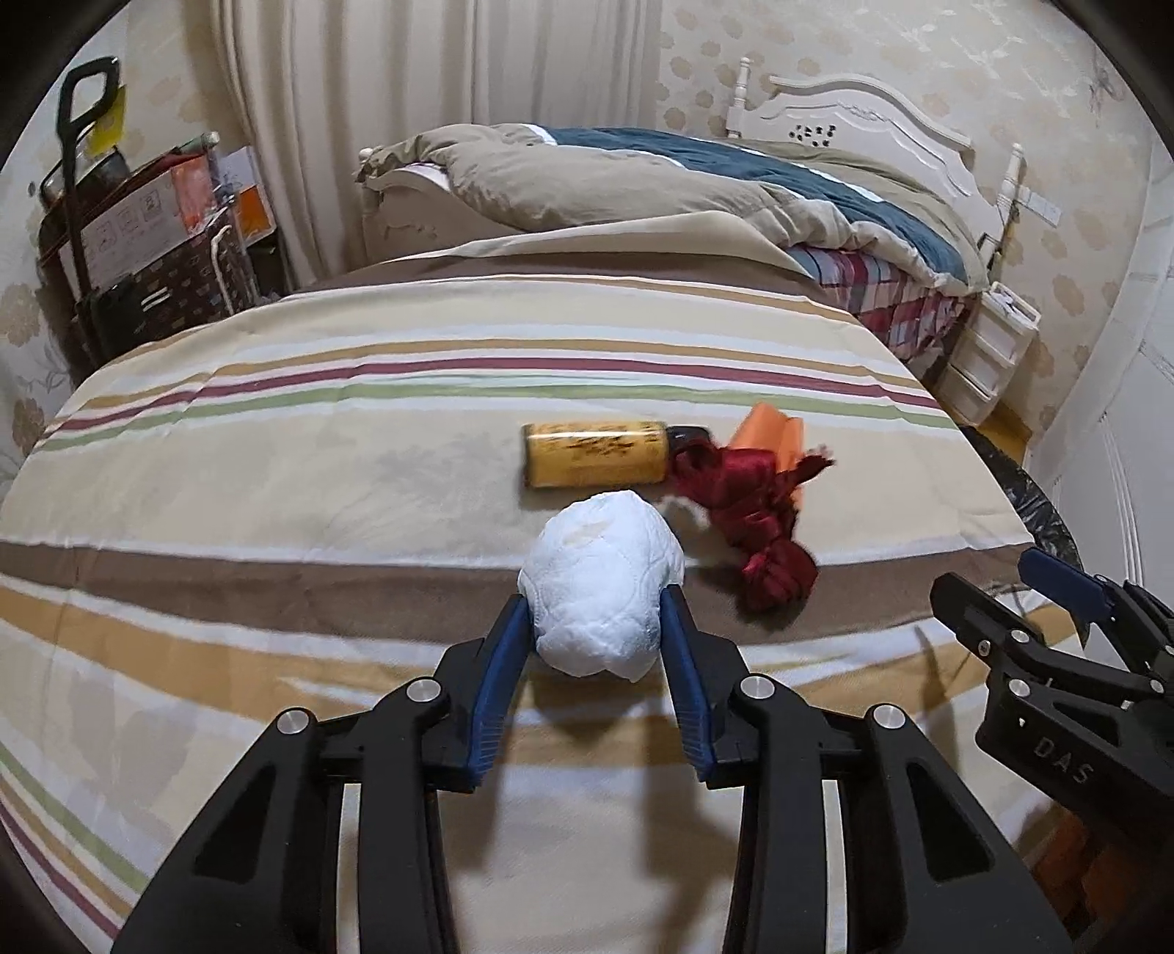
Question: If the orange packet at x=771, y=437 tows the yellow bottle at x=591, y=464 behind it, which way is the pair heading in the image, right or left?
Answer: right

Question: Trimming the picture from its left side, which would disappear sooner: the yellow bottle at x=591, y=464 or the orange packet at x=771, y=437?
Answer: the yellow bottle

Question: Suppose a cable pulls the orange packet at x=771, y=437 and the white crumpled paper wad toward the lens at the same speed. Does the orange packet at x=771, y=437 arrive first?
Answer: no

Question: Which would a lidar pulse from the camera bounce back from later: the yellow bottle at x=591, y=464 or the white crumpled paper wad?
Answer: the yellow bottle

